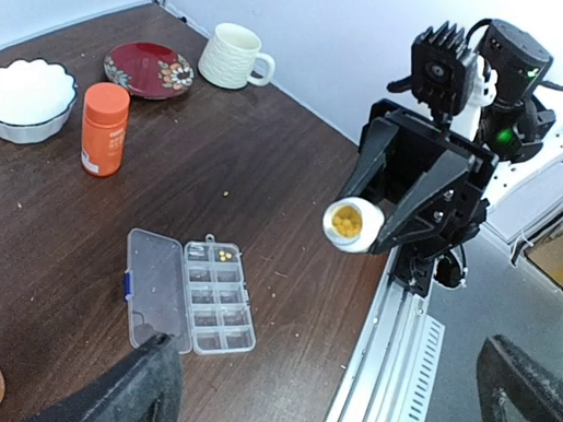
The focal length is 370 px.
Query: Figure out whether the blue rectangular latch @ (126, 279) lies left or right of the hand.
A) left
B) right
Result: A
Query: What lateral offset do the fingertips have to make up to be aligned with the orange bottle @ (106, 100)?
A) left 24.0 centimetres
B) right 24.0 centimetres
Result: A
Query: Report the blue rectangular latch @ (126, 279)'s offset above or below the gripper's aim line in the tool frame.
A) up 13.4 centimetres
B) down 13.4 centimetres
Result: B
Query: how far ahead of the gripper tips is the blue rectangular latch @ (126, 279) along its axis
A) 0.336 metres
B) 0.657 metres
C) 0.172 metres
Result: C
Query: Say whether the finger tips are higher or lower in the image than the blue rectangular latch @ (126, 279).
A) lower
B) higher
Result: A
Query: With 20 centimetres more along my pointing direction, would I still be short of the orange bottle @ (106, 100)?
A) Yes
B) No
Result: A
